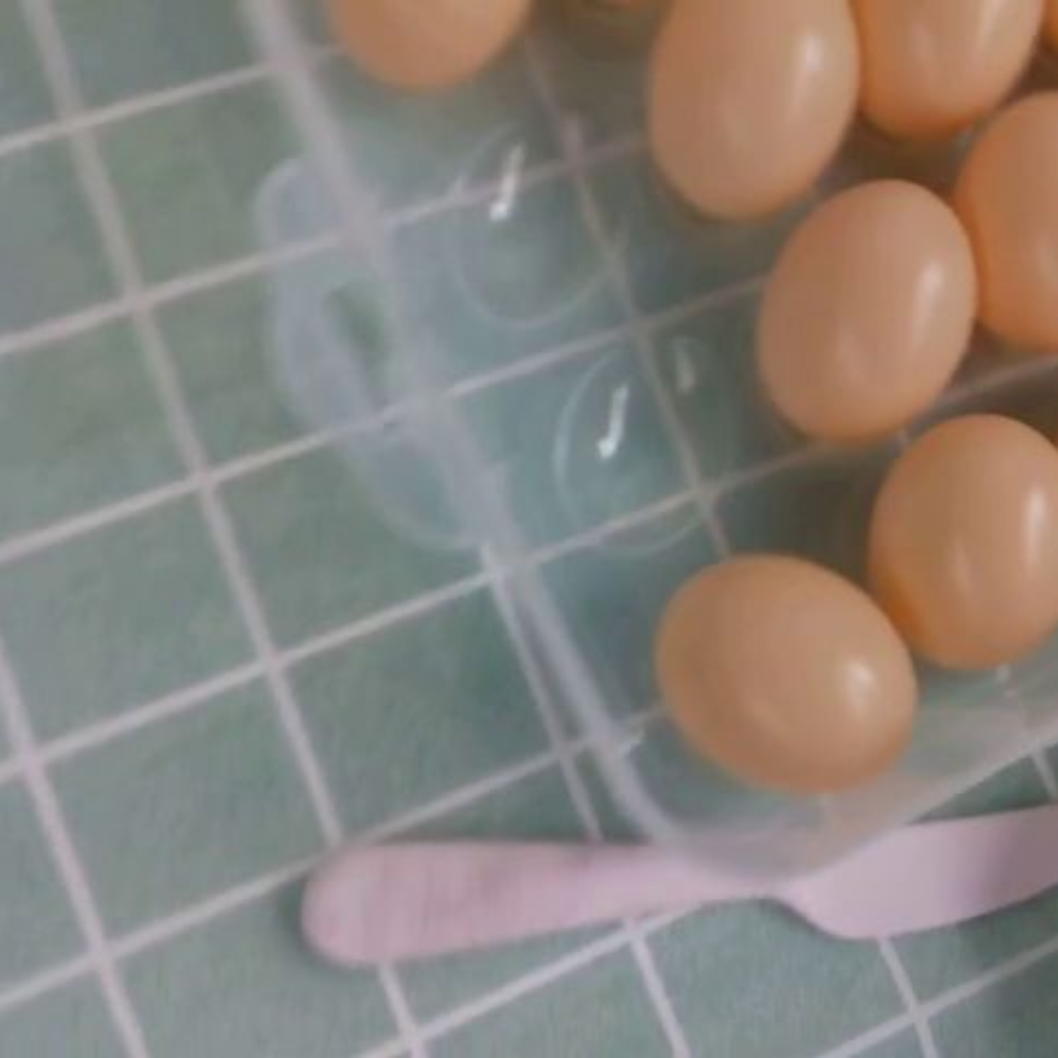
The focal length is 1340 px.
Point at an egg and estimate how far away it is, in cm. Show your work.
Pixel: (785, 677)
Edges: (657, 648), (914, 700)
Span in pixels = √((914 - 657)² + (700 - 648)²) = 262 px
Real span ≈ 4.9 cm
Distance = focal length · real span / span in pixels = 1340 · 4.9 / 262 = 25.1 cm
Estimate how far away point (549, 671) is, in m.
0.28
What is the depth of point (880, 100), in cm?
28.1
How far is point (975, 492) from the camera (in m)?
0.25
